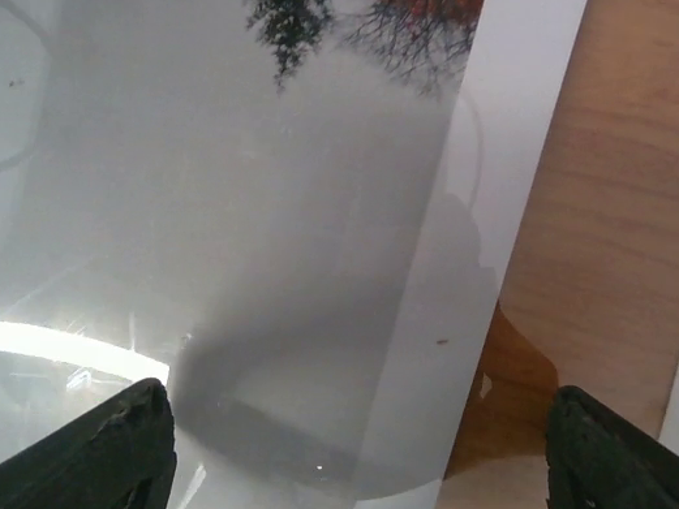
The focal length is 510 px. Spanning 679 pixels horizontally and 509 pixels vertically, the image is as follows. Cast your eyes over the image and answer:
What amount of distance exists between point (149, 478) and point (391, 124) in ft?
0.252

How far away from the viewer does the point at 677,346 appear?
0.292 ft

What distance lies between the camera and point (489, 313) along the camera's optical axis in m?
0.093

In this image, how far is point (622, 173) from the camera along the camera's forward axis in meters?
0.086

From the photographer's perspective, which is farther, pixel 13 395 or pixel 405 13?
pixel 13 395

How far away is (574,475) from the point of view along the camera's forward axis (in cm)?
8.3

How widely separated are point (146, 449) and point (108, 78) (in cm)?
6.8

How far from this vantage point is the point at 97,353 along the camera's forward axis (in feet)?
0.345

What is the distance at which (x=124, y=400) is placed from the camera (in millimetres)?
85

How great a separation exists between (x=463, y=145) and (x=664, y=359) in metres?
0.053

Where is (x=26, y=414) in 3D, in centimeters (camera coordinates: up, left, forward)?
(-3.4, 6.6, 11.0)

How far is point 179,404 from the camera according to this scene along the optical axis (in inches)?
4.09

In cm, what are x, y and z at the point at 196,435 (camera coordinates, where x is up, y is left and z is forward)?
(-3.6, 2.9, 10.5)

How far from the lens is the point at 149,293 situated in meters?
0.101

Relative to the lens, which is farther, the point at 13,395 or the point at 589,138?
the point at 13,395

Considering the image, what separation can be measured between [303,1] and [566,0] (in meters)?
0.045

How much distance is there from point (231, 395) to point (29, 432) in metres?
0.046

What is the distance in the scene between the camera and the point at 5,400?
11.0 centimetres

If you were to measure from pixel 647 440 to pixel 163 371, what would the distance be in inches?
3.32

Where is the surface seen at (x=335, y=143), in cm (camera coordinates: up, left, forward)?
(2.0, 0.1, 9.2)
